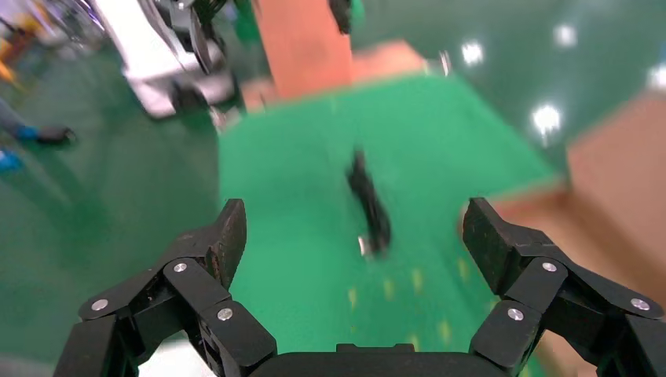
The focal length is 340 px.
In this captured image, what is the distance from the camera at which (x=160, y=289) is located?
10.0 cm

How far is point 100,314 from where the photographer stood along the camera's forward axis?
0.275 ft

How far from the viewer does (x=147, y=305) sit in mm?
93

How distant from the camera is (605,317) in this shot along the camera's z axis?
90mm

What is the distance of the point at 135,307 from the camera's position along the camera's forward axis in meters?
0.090

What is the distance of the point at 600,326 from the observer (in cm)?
9.2

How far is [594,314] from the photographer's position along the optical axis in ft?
0.300

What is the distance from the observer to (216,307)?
8.5 centimetres

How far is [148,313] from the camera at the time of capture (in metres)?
0.091
